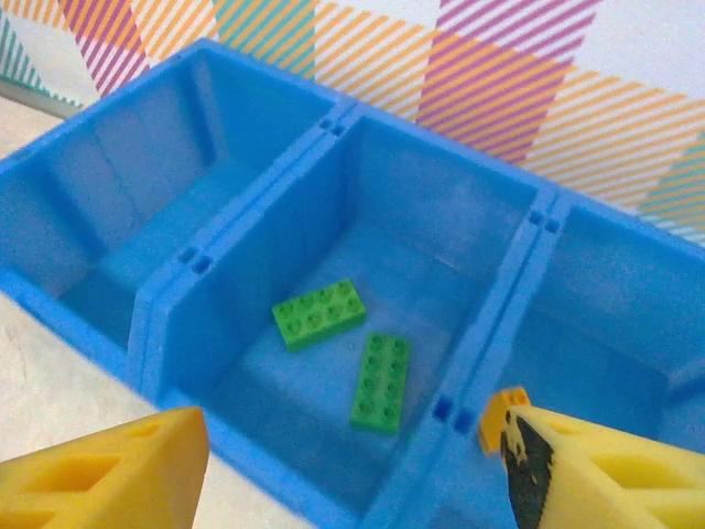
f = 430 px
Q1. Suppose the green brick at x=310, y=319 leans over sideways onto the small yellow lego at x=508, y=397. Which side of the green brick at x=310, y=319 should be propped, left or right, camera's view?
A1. right

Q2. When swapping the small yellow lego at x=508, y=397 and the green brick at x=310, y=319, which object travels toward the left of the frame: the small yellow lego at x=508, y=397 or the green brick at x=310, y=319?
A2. the small yellow lego

